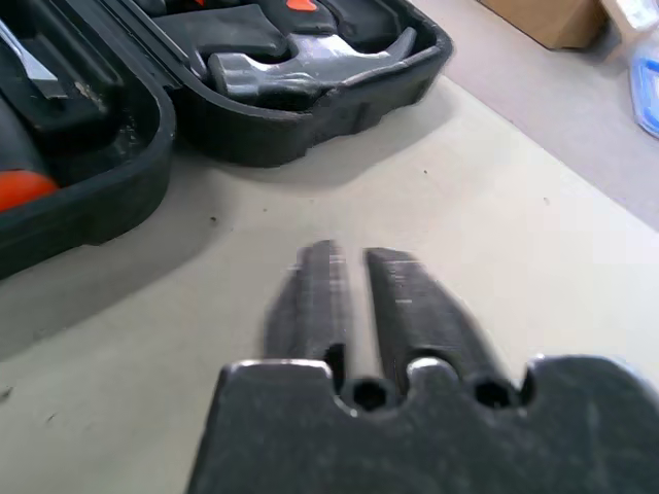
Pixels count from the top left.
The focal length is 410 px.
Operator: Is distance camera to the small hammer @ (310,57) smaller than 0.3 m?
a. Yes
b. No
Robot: a. Yes
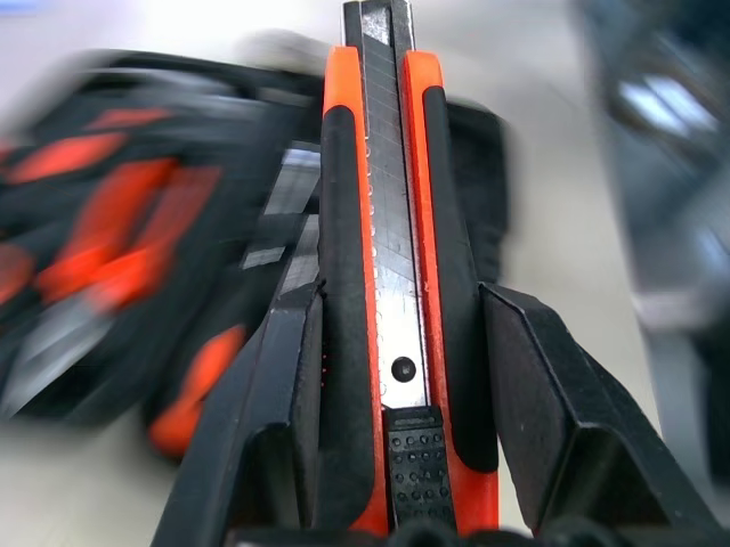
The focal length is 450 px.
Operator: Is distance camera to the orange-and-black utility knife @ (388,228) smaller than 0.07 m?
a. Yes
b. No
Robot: b. No
